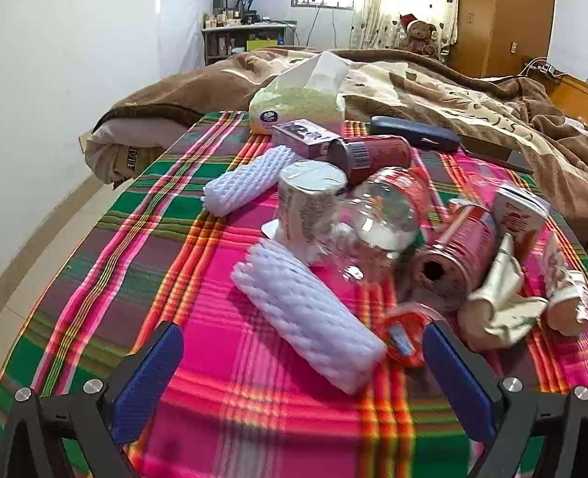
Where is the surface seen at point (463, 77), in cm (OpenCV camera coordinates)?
(91.1, -88.2, 120.4)

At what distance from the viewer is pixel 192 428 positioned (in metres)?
0.124

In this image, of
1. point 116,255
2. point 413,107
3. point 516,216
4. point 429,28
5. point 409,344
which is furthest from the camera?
point 429,28

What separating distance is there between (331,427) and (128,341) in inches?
5.28

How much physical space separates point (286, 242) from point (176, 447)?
0.164 metres

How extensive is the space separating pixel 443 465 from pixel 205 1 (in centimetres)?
271.6

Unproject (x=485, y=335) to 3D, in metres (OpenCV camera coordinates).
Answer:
(0.112, 0.057, 0.138)

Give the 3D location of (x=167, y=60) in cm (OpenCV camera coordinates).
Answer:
(-85.4, -118.0, 154.2)

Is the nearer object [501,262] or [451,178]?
[501,262]

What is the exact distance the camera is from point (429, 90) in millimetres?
897

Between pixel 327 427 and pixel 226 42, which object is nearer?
pixel 327 427

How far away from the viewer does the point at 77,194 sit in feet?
3.595

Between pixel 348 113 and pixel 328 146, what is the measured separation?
0.339 meters

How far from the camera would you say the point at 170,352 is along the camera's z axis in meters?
0.095

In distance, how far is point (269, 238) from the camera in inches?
9.38

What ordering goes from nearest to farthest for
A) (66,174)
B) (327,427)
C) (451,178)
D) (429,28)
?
(327,427) < (451,178) < (66,174) < (429,28)

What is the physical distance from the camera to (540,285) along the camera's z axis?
19.9 cm

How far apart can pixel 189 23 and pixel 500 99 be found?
2.130m

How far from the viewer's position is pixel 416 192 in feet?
0.669

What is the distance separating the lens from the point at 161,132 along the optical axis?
56.4 cm

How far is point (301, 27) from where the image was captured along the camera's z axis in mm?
2089

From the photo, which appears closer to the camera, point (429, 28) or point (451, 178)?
point (451, 178)

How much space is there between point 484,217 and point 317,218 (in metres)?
0.132
